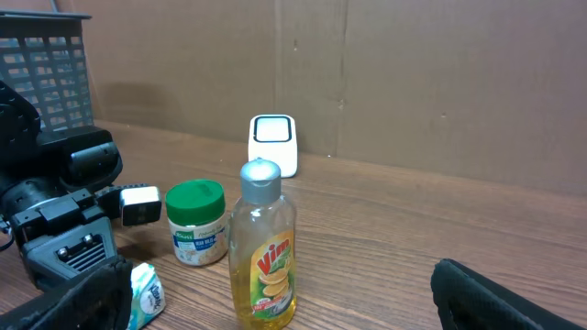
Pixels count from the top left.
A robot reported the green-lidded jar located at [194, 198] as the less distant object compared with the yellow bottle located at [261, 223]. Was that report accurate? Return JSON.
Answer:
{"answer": "no"}
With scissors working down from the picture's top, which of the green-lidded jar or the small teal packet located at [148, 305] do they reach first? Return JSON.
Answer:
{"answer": "the green-lidded jar"}
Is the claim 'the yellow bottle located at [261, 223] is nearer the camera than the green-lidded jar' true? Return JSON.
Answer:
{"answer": "yes"}
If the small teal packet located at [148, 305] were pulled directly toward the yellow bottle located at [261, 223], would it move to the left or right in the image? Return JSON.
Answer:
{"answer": "right"}
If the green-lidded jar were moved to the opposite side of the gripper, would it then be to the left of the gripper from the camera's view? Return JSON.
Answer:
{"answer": "no"}
